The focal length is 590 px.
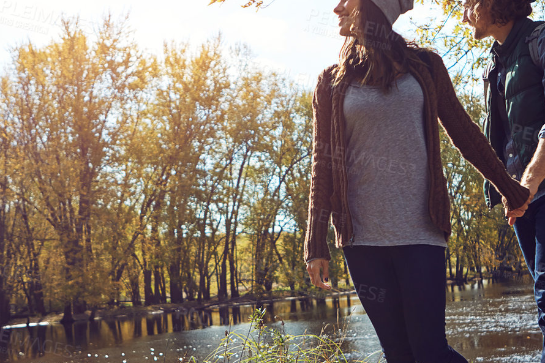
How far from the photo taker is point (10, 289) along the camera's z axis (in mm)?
24277

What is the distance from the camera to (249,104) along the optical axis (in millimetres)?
29325

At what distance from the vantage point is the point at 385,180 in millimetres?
2060

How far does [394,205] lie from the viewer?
2.03 metres

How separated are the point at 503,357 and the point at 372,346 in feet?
9.61

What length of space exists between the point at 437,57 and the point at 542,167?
0.57 metres

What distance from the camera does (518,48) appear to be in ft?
8.66

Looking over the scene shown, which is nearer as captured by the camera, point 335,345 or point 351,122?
point 351,122

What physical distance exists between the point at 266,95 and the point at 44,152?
11.5 meters

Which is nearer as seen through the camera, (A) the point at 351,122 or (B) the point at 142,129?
(A) the point at 351,122

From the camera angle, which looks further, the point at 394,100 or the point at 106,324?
the point at 106,324

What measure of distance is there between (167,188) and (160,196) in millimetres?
487

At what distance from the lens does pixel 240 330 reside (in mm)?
14019

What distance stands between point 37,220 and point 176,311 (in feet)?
23.3

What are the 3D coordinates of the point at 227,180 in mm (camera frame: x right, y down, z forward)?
(-2282, -40, 29966)

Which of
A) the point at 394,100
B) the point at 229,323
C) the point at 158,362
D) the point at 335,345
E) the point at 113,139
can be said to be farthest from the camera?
the point at 113,139

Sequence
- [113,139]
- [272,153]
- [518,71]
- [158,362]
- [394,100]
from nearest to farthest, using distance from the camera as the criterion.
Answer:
[394,100] → [518,71] → [158,362] → [113,139] → [272,153]

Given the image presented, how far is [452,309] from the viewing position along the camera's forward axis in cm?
1610

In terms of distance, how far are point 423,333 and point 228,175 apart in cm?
2821

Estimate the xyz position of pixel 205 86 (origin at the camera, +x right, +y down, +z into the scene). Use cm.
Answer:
(-312, -440, 2774)

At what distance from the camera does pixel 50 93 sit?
77.3 ft

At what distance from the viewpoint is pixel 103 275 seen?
2256 cm

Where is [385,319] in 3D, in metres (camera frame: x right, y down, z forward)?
(0.40, 0.49, 2.06)
